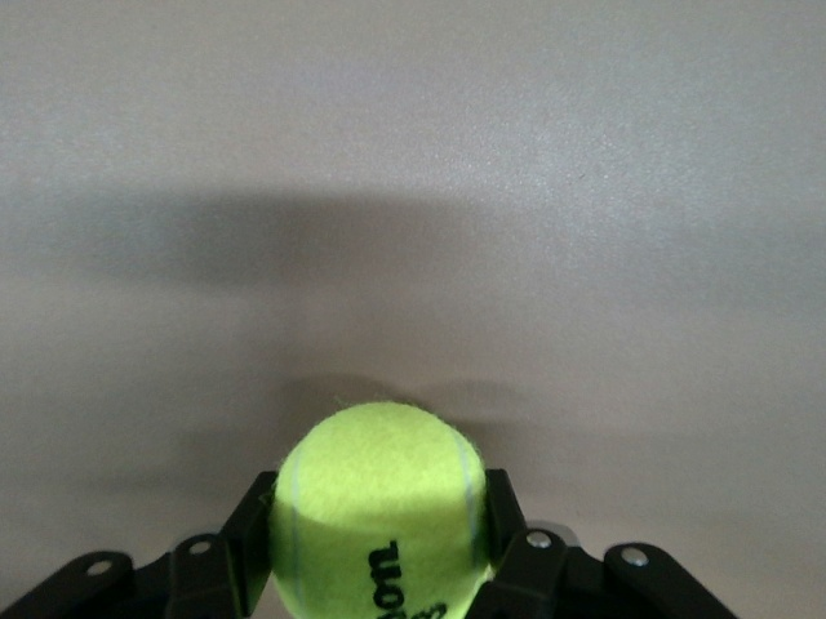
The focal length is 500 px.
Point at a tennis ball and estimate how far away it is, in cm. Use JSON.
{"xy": [377, 519], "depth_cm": 12.0}
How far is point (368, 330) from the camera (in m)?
0.173
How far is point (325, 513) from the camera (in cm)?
12.2
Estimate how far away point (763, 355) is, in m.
0.174
